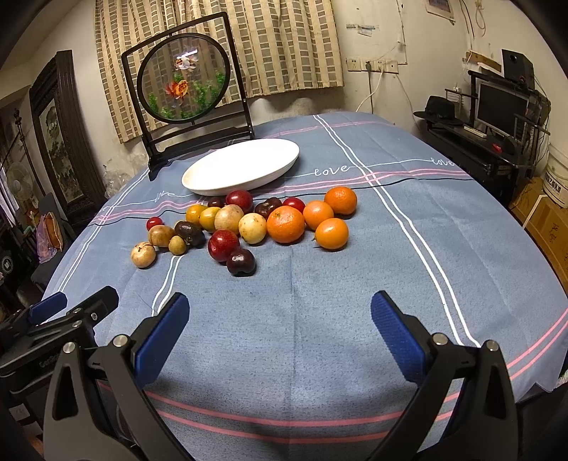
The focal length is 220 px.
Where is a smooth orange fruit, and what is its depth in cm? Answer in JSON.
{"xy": [284, 223], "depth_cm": 25.3}
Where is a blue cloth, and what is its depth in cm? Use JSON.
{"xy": [280, 365], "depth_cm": 15.2}
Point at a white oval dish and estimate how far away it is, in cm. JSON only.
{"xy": [247, 165], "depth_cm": 47.4}
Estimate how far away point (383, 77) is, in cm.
96.8
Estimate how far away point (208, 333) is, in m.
0.18
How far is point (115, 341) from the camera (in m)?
0.06
